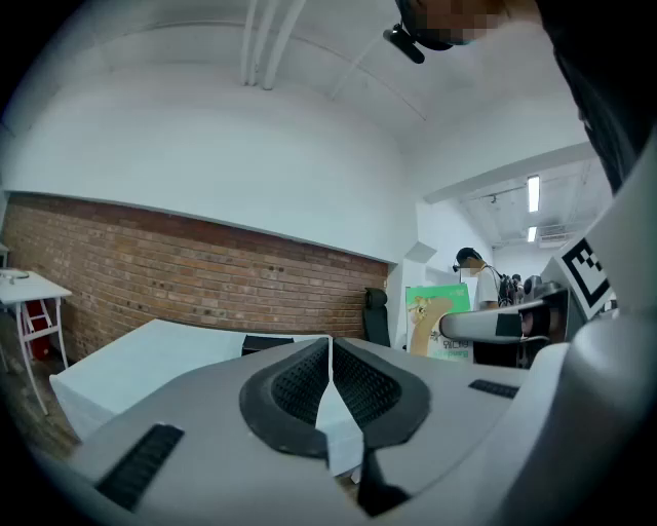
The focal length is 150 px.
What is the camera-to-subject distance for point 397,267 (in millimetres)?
1439

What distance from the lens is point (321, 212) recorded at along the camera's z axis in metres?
1.08

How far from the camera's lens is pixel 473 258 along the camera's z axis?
0.91 m

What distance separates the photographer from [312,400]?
0.08 metres

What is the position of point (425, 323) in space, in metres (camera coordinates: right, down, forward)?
(0.105, 0.066, 0.148)

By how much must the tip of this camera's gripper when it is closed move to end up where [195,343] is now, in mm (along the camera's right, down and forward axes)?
(-647, 335, 445)

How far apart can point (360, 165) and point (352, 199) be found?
40.9cm

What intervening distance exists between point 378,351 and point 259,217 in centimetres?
97.7

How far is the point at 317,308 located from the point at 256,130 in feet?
4.68

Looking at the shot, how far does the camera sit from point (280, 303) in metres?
1.04

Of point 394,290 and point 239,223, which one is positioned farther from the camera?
point 394,290

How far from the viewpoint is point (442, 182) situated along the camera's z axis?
1202mm

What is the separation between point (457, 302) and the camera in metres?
0.14

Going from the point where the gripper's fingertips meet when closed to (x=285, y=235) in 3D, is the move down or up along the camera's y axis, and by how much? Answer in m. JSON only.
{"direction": "up", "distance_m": 0.227}

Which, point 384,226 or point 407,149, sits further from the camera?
point 407,149

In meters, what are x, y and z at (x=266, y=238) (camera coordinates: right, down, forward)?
(-0.434, -0.165, 1.022)

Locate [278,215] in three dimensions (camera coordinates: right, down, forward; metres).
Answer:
(-0.322, -0.303, 0.939)

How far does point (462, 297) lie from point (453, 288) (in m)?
0.01

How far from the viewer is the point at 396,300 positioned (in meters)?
1.38

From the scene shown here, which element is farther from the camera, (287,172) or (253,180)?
(287,172)

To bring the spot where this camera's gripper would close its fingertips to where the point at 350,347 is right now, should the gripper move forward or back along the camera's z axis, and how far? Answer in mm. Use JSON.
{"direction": "back", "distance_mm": 18}

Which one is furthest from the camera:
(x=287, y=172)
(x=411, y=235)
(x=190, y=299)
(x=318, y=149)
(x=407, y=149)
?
(x=407, y=149)

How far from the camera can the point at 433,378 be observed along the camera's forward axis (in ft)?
0.17

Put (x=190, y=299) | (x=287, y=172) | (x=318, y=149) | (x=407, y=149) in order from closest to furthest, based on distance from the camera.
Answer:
1. (x=190, y=299)
2. (x=287, y=172)
3. (x=318, y=149)
4. (x=407, y=149)

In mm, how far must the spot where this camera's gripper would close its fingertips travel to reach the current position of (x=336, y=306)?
1174

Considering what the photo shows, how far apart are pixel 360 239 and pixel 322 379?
3.930 feet

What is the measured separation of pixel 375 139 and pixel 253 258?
1802 mm
